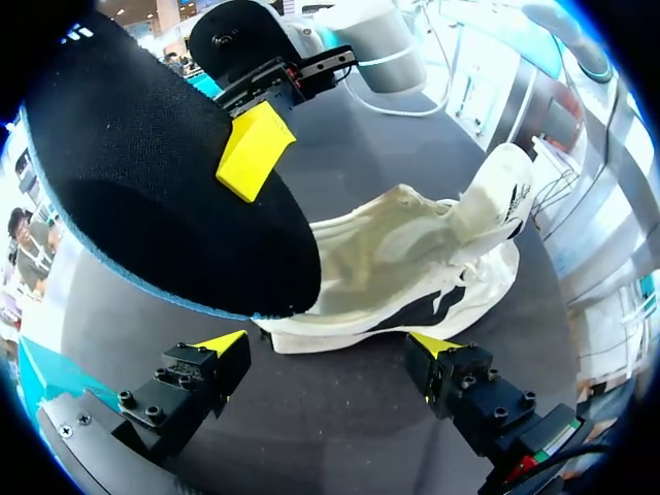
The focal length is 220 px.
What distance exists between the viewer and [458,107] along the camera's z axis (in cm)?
214.5

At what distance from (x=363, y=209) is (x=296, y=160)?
0.237 metres

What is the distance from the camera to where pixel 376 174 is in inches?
12.34

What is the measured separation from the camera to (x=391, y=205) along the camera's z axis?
0.138m

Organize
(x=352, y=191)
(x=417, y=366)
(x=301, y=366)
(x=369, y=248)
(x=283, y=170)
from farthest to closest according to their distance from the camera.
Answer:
(x=283, y=170) > (x=352, y=191) > (x=301, y=366) > (x=369, y=248) > (x=417, y=366)

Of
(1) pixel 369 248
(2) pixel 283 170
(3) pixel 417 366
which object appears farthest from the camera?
(2) pixel 283 170

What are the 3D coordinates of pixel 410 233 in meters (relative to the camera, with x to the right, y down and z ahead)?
(0.058, -0.013, 0.146)

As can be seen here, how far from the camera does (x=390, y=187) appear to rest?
298mm

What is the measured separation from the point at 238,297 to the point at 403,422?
19.6 cm

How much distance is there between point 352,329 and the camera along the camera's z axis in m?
0.129

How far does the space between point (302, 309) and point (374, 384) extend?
0.448ft

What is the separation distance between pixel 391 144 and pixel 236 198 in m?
0.371

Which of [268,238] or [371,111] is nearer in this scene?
[268,238]

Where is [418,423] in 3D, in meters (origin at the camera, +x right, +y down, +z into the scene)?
(0.085, 0.162, 0.147)

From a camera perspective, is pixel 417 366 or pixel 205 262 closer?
pixel 205 262

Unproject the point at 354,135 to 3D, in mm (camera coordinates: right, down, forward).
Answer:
(50, -225, 376)

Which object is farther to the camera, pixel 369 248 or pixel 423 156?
pixel 423 156

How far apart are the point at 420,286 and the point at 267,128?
0.111m

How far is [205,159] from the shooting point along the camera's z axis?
6.2 centimetres

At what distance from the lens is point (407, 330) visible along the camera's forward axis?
18.6cm

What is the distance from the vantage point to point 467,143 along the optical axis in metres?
0.387

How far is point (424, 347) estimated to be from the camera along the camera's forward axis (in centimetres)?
8.3

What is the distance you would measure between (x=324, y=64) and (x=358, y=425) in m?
0.283
